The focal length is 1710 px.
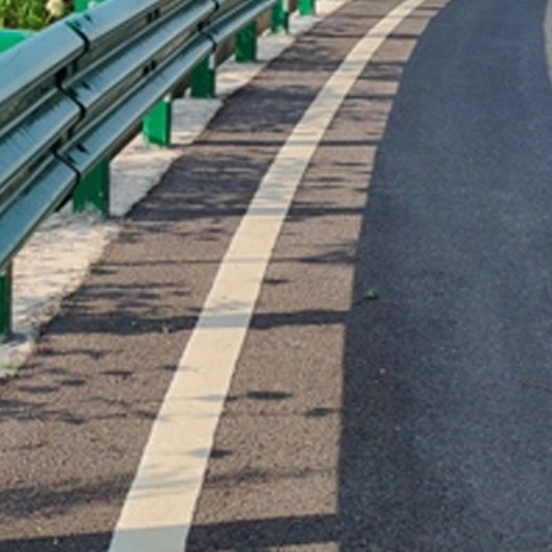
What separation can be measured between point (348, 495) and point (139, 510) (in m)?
0.48

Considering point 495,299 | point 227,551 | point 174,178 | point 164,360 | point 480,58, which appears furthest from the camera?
point 480,58

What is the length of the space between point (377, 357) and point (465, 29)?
29.9 ft

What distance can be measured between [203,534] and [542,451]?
102 cm

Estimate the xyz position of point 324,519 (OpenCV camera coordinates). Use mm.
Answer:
(103, 513, 3633)

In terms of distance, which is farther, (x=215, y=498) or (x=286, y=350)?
(x=286, y=350)

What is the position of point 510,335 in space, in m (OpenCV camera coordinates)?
(0.69, 0.17, 5.09)

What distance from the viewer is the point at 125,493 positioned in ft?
12.1

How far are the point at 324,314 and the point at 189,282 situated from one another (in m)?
0.49

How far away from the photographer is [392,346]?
489 cm

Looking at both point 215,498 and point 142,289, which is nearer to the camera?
point 215,498

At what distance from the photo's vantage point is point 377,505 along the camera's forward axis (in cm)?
372

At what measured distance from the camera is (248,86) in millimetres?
9656

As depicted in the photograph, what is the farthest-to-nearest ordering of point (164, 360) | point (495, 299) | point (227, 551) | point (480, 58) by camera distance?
1. point (480, 58)
2. point (495, 299)
3. point (164, 360)
4. point (227, 551)

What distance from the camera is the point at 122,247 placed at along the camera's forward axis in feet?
19.0

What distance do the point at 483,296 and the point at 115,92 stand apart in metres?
1.44

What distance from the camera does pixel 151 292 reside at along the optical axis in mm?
5223

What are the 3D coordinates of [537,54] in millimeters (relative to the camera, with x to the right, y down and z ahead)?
(1842, -1559, 12083)

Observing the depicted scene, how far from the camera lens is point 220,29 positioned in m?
8.79

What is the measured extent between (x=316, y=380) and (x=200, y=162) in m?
2.96

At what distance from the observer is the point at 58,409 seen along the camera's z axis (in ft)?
13.7

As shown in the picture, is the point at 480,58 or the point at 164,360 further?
the point at 480,58

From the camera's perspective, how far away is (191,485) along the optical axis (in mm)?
3743
